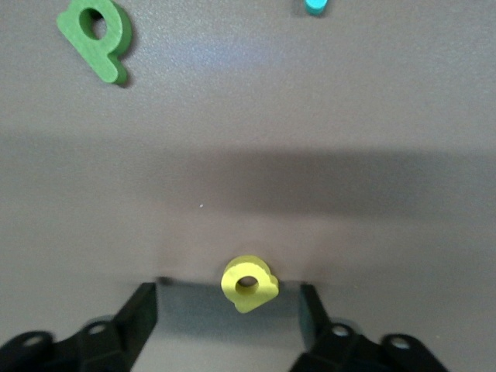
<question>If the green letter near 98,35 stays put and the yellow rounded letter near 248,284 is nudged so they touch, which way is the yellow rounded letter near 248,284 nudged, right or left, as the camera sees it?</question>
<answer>left</answer>
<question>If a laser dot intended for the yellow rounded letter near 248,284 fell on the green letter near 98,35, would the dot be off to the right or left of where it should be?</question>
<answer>left</answer>
